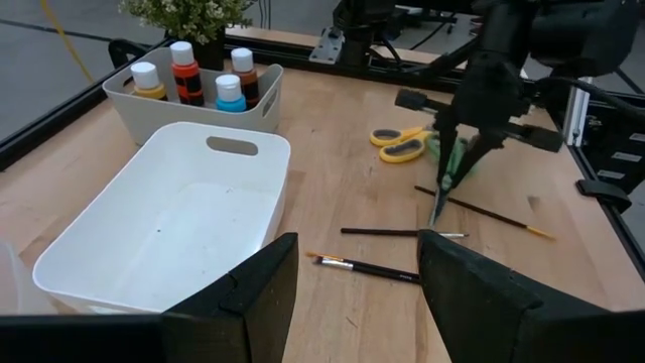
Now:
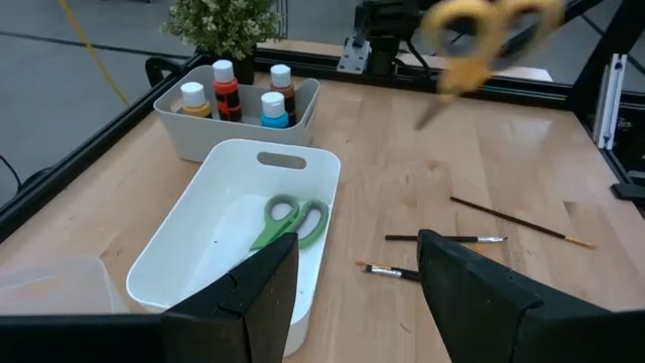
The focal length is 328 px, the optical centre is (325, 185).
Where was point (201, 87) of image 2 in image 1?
[153, 67]
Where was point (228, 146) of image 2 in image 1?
[173, 129]
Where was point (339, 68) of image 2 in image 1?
[311, 57]
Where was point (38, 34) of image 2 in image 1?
[15, 20]
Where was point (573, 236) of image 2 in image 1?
[535, 227]
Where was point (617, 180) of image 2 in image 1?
[582, 177]
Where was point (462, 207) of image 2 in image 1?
[424, 201]
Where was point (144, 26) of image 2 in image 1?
[129, 16]
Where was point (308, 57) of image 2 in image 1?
[281, 46]
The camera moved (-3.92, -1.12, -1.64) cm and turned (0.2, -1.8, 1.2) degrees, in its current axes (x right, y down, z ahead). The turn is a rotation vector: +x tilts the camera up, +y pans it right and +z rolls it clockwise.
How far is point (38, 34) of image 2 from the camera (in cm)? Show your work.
Same point in image 1: (15, 20)
Lens distortion: small
Corrected for the turn = (15, 20) rotated by (-0.2, 1.8, -1.2) degrees = (31, 32)
Parallax in x = 31 - 38 = -7 px, too small to triangulate
Depth by eye ≈ 290.1 cm
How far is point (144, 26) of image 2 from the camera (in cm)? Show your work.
Same point in image 1: (129, 16)
Lens distortion: small
Corrected for the turn = (129, 16) rotated by (-0.2, 1.8, -1.2) degrees = (140, 24)
Parallax in x = 140 - 144 = -4 px, too small to triangulate
Depth by eye ≈ 313.3 cm
